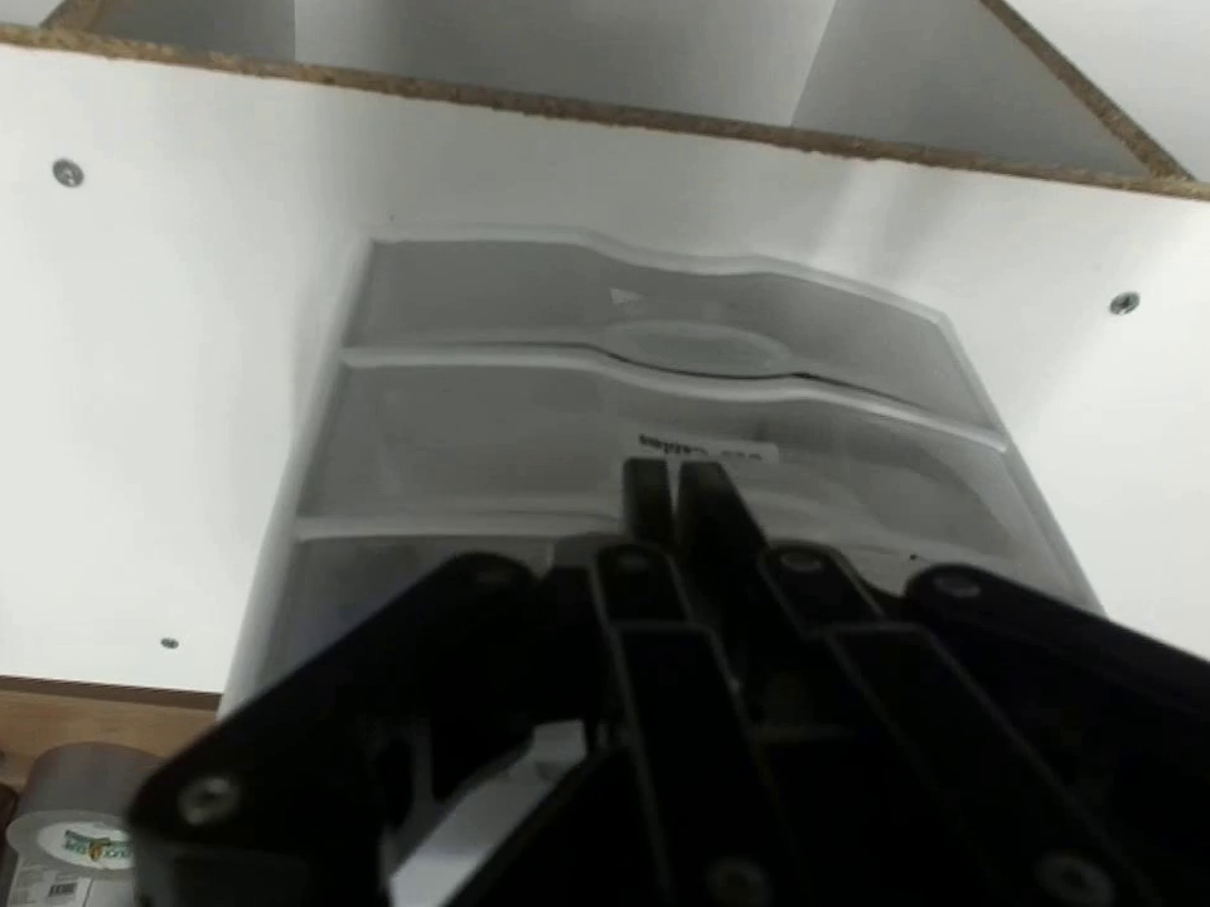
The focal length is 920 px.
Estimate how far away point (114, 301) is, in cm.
27.1
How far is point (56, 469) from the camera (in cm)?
32.2
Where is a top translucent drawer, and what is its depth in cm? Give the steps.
Position in the image: (774, 323)
Edges: (366, 278), (958, 354)
Apparent size = sqrt((958 - 366)**2 + (354 - 278)**2) = 597 px
True size ~ 15.8 cm
Depth = focal length * true size / apparent size = 920 * 15.8 / 597 = 24.3 cm
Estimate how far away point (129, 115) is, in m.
0.230
